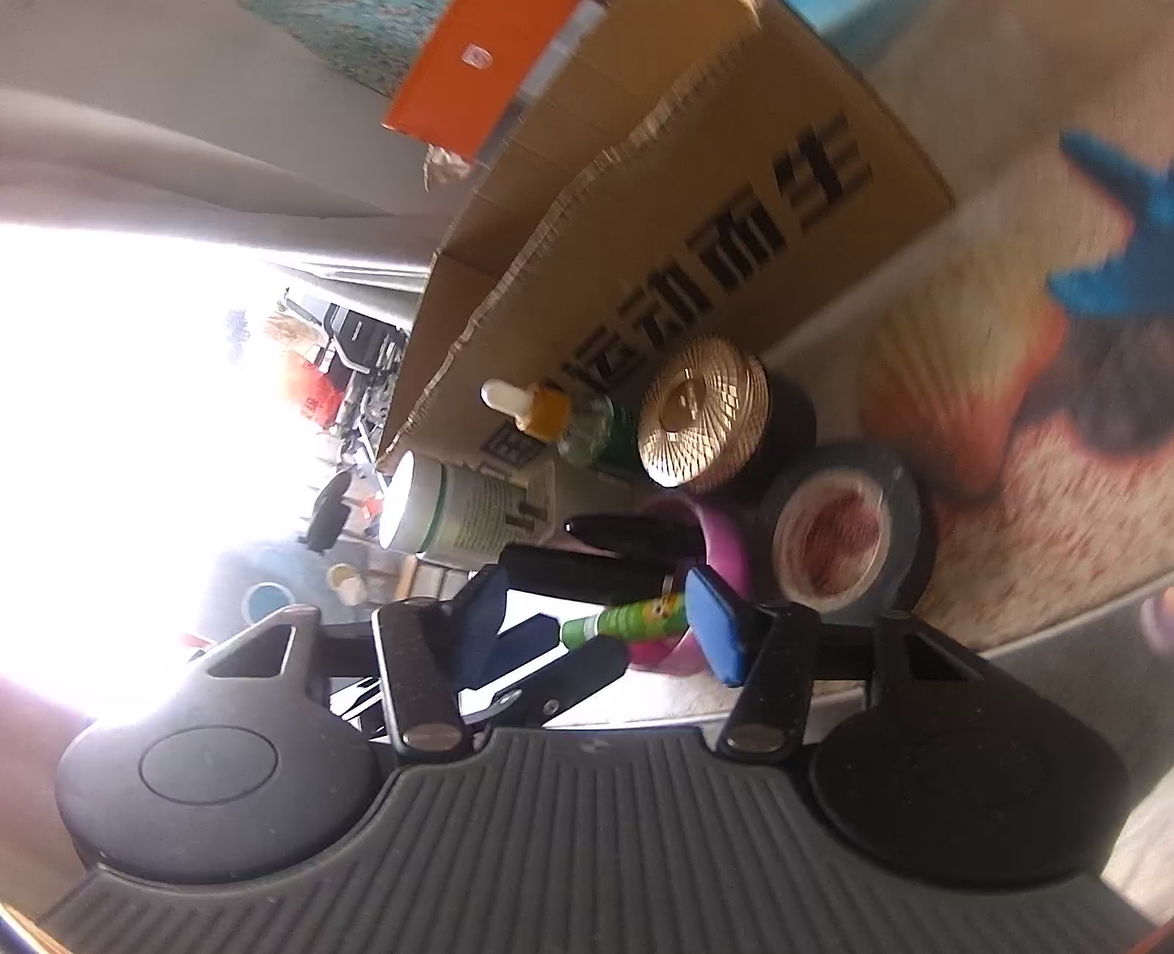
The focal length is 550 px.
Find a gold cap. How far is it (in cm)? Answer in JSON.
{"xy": [706, 409], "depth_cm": 19.9}
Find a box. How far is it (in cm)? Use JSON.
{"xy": [706, 173], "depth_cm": 16.5}
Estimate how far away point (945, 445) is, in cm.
15.5
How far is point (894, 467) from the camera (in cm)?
15.7
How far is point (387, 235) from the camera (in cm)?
133.6
